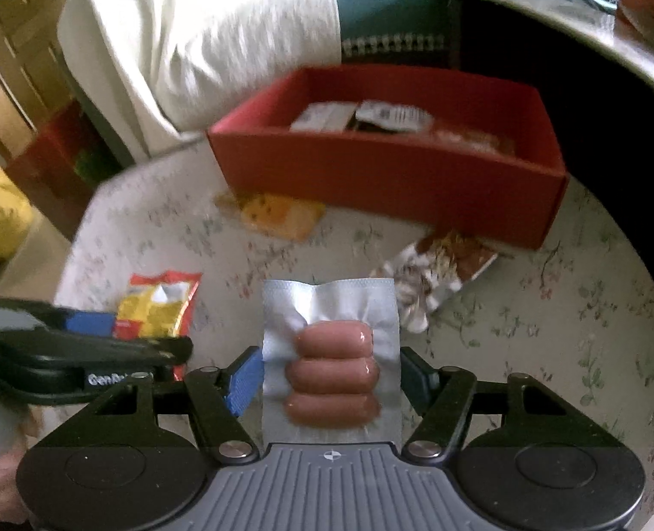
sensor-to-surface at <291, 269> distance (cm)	23.0
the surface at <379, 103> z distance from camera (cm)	32.4
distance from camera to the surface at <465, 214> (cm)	20.5
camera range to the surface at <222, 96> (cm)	33.7
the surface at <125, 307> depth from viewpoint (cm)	19.9
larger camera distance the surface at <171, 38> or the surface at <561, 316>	surface at <171, 38>
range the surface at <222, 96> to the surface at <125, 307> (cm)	27.4
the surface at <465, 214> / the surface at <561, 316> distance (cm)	9.9
